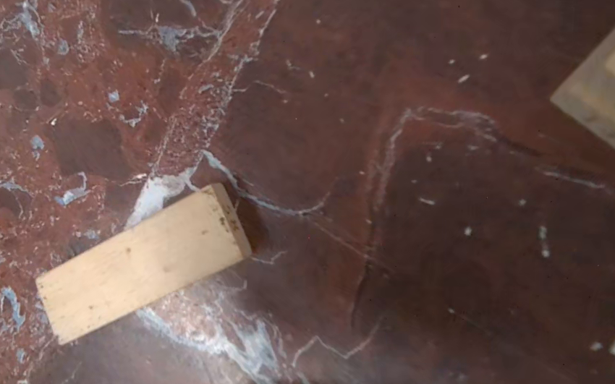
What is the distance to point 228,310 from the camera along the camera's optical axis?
6.65 inches

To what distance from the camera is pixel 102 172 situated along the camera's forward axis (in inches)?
6.78

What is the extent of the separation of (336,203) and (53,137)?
0.359ft

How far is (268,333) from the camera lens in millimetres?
168

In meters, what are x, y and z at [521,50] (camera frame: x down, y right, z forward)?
(-0.038, 0.057, 0.160)

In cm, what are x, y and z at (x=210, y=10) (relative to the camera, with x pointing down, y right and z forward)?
(-6.0, -3.5, 16.7)

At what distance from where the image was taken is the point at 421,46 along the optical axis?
0.162 metres

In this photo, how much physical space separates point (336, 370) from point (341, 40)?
98mm

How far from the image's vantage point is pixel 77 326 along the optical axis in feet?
0.523

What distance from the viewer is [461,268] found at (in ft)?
0.532

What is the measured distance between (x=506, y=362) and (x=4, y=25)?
0.682ft

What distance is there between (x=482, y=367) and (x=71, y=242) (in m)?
0.141

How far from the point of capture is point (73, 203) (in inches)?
6.84

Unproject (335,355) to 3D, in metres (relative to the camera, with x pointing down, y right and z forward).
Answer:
(0.048, 0.006, 0.166)

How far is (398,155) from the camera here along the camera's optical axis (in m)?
0.163

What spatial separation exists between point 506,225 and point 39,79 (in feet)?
0.549

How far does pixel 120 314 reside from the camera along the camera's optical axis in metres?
0.158

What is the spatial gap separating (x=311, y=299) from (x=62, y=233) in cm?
9.6
